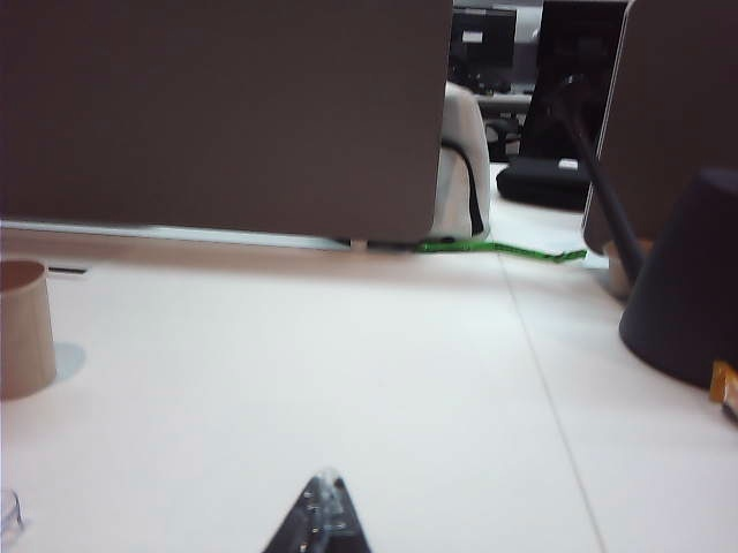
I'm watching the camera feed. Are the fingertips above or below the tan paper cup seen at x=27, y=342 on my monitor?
below

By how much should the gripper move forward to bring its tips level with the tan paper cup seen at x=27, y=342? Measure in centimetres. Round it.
25

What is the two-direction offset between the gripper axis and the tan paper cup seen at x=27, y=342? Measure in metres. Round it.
left by 0.26, then down by 0.17

